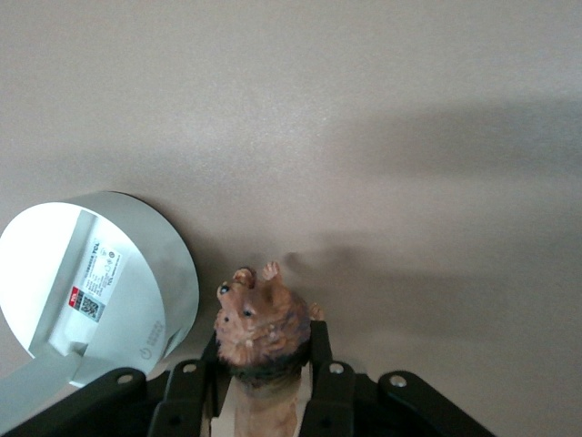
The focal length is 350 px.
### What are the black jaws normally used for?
They are used to grasp and hold objects.

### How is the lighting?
It is soft and rather dim, with blurry shadows on the right and a brighter patch on the left.

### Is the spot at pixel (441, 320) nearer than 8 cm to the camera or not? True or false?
False

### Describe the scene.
A reddish-brown animal figurine stands between two black gripper jaws at the bottom of the view. To the left is a white, round, drum-shaped object with a printed label on its flat face. Behind them is a plain, pale greyish-beige surface with soft shadows.

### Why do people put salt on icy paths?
Salt lowers the freezing point of water, which helps the ice melt.

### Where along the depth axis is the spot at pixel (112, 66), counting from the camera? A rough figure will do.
20 cm

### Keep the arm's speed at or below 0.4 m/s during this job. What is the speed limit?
The speed limit is 0.4 m/s.

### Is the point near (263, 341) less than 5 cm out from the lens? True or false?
False

